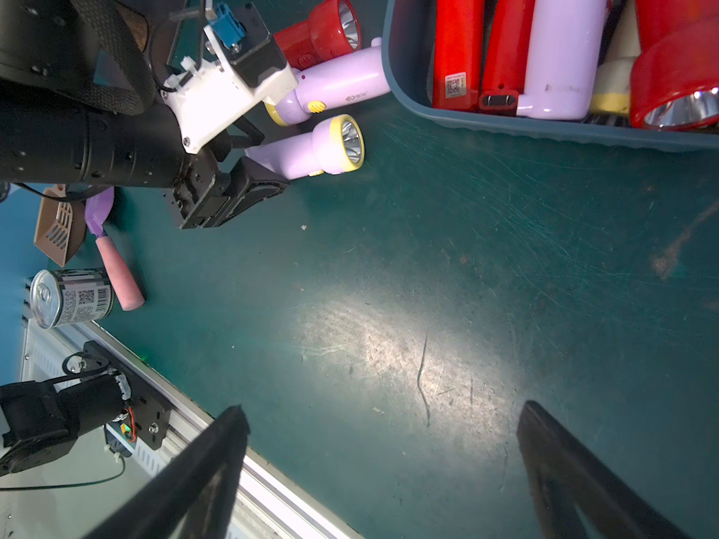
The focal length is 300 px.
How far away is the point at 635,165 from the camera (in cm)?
20.7

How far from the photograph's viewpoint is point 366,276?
0.985 feet

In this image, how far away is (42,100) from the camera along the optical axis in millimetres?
163

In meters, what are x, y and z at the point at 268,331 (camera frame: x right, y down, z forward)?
(-0.104, 0.066, 0.355)

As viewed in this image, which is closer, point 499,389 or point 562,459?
point 562,459

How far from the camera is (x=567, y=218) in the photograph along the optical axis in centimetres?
22.6

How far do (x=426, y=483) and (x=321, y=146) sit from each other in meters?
0.307

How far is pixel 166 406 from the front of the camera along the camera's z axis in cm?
42.5

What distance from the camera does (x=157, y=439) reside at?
0.434 meters

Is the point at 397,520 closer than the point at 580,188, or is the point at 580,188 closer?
the point at 580,188

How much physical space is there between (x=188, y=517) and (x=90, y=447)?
633 millimetres

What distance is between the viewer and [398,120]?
0.276 meters

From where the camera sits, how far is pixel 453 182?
260 mm

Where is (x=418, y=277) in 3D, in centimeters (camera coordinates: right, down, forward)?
(5.5, 0.6, 27.9)

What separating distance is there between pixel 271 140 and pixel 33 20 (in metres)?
0.208

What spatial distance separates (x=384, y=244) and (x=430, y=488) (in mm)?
219

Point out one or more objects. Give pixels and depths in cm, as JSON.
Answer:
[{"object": "storage box", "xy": [549, 125], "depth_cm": 17.1}, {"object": "gripped lilac flashlight", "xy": [310, 152], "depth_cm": 27.1}, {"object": "tin can", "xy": [71, 296], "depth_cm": 43.0}, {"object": "red flashlight", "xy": [319, 33], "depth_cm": 25.9}, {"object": "brown slotted scoop", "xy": [58, 228], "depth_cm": 50.6}, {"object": "purple scoop", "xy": [113, 261], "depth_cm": 42.9}]

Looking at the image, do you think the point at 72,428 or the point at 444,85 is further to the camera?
the point at 72,428
